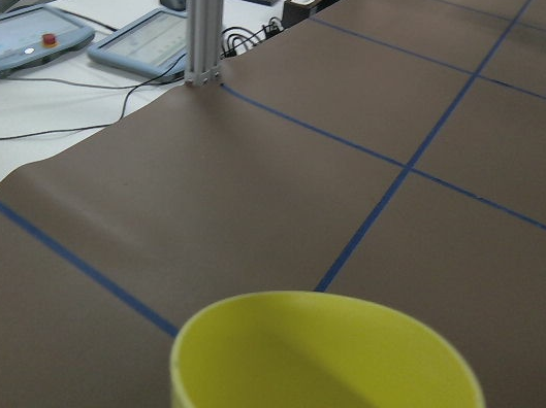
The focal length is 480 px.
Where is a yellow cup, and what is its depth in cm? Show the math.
Position in the image: (274, 348)
Edges: (172, 349), (454, 349)
Size in the image = 454 - 172 = 282 px
Actual size ≈ 7.9 cm
Distance = focal length × actual size / size in the image = 480 × 7.9 / 282 = 13.4 cm
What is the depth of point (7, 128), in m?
0.85
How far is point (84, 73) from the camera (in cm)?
101.9
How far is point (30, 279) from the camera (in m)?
0.49
